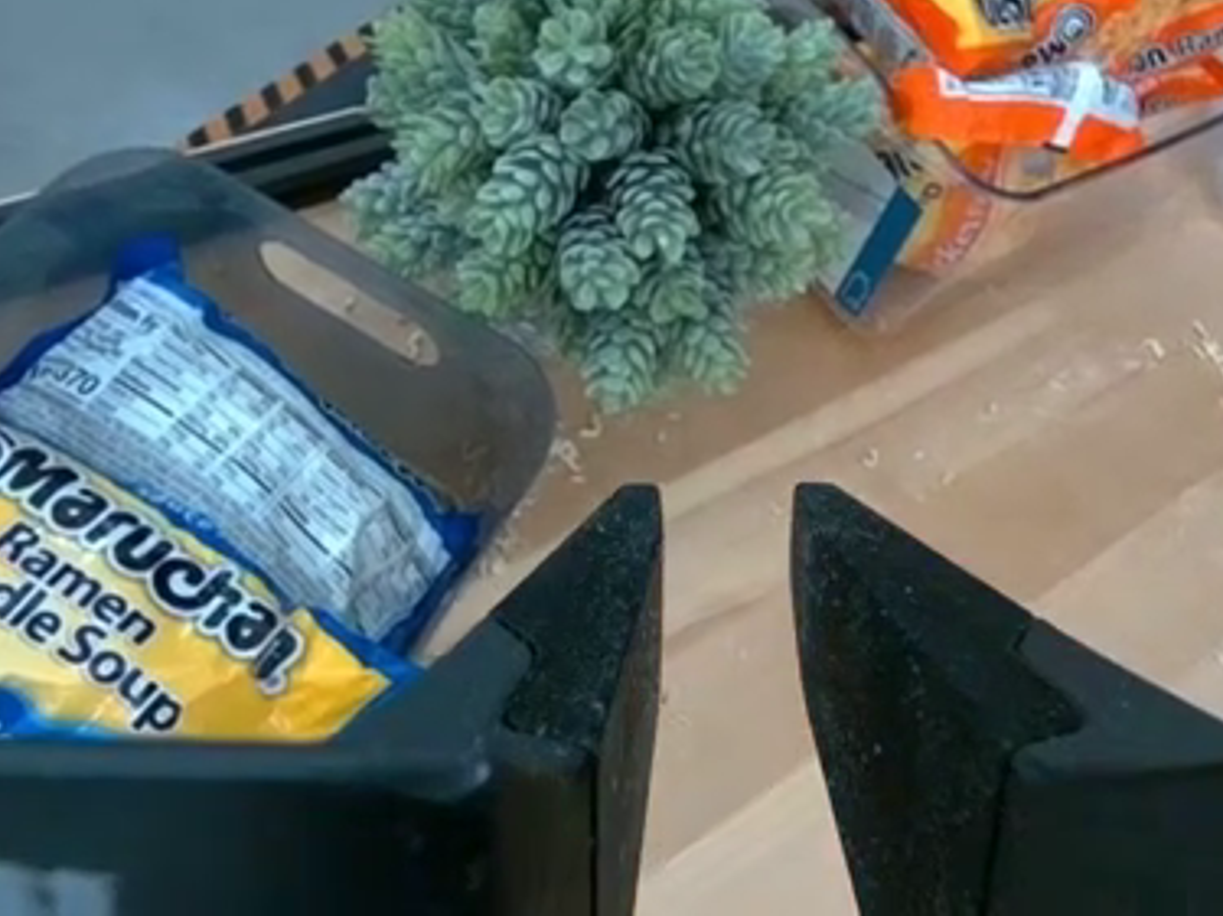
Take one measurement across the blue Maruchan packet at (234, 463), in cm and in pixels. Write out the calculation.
True size ≈ 12.4 cm
Edge pixels: (76, 322), (421, 630)
Size in the image = √((421 - 76)² + (630 - 322)²) = 462 px
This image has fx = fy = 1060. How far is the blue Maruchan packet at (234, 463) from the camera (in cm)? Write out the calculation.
Depth = focal length × true size / size in the image = 1060 × 12.4 / 462 = 28.5 cm
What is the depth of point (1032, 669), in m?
0.07
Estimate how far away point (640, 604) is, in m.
0.08
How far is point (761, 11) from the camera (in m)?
0.28
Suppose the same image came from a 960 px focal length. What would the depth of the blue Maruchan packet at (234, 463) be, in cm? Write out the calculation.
Depth = focal length × true size / size in the image = 960 × 12.4 / 462 = 25.8 cm
